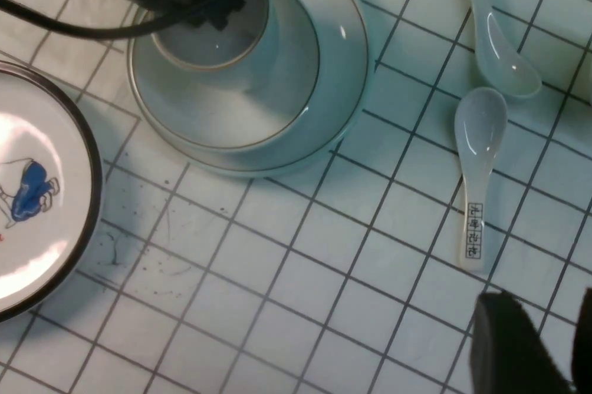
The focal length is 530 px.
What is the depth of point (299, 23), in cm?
36.6
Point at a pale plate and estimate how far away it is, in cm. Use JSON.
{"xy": [330, 110], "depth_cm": 39.9}
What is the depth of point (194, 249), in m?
0.394
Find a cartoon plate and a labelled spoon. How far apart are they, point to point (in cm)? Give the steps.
Cartoon plate: at (33, 178), depth ≈ 39.3 cm
Labelled spoon: at (482, 107), depth ≈ 39.8 cm
Gap across the image ≈ 33.3 cm
Depth gap = 39.8 − 39.3 = 0.5 cm
Total distance = √(gap across the image² + depth gap²) = √(33.3² + 0.5²) = 33.3 cm
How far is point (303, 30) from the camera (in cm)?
36.6
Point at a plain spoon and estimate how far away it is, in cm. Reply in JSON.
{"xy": [508, 72], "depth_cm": 41.8}
